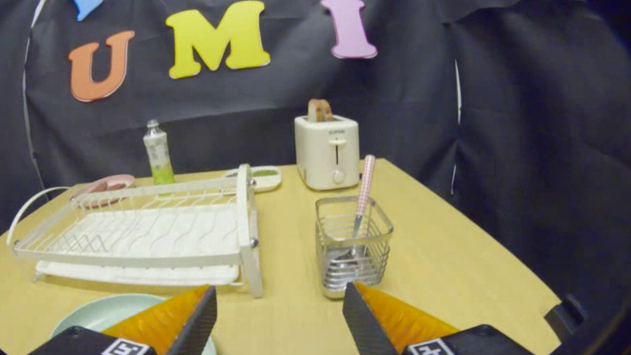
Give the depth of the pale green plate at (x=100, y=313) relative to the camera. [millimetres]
169
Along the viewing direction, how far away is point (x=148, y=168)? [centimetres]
78.2
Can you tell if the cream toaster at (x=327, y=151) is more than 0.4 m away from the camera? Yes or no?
yes
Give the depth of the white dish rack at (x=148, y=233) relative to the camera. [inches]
14.7
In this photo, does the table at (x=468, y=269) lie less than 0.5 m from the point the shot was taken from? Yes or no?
yes
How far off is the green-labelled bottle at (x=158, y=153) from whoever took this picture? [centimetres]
54.5
